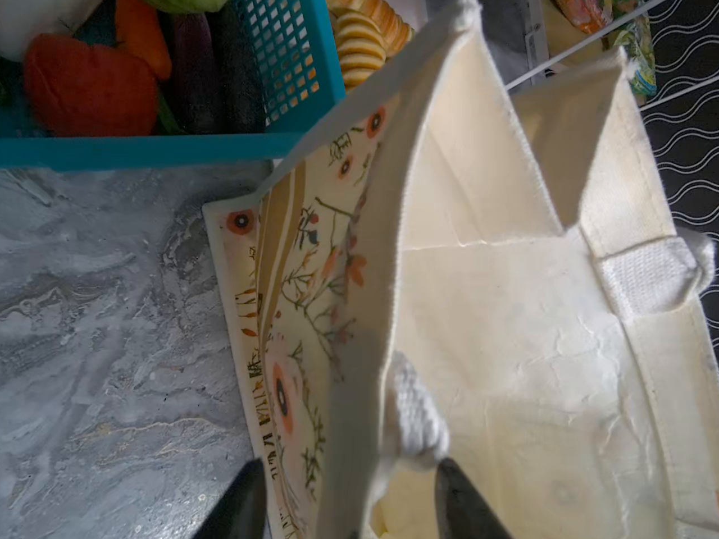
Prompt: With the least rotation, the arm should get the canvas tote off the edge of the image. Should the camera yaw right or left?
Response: Left

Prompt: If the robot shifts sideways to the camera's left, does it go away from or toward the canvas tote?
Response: Away from

